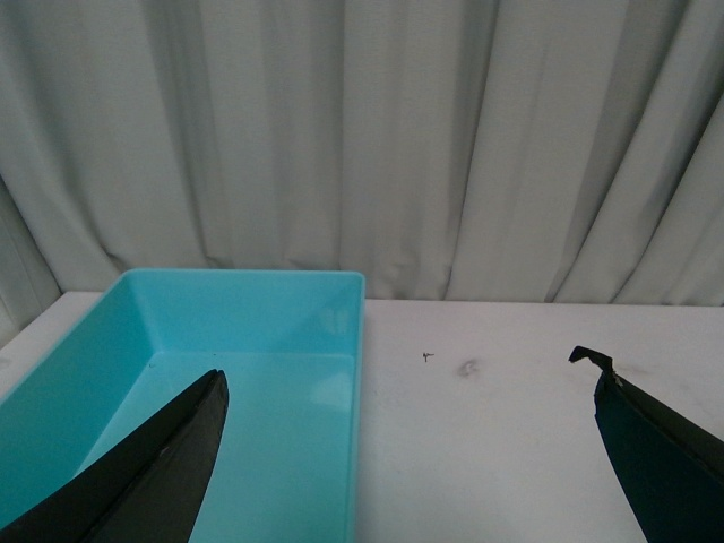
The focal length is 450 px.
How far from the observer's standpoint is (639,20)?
40.5cm

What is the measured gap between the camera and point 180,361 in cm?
48.4

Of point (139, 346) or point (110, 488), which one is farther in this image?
point (139, 346)

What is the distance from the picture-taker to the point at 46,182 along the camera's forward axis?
48.3 cm

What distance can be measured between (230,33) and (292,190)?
0.162 meters

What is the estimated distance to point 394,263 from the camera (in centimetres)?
55.2

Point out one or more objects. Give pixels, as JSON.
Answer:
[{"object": "turquoise bin", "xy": [352, 375]}]

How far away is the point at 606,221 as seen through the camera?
0.509 m

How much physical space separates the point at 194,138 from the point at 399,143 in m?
0.216

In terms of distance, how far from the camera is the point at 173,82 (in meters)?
0.437

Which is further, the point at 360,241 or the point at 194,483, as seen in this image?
the point at 360,241

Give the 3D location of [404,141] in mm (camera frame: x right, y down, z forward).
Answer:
(44, -139, 460)

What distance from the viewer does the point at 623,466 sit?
0.090 metres

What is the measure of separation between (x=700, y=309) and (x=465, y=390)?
1.217 feet

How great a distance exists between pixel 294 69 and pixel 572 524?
0.454m

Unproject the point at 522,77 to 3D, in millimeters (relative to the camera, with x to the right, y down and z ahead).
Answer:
(148, -185, 415)

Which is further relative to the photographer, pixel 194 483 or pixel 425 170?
pixel 425 170

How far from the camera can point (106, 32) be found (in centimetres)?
40.5
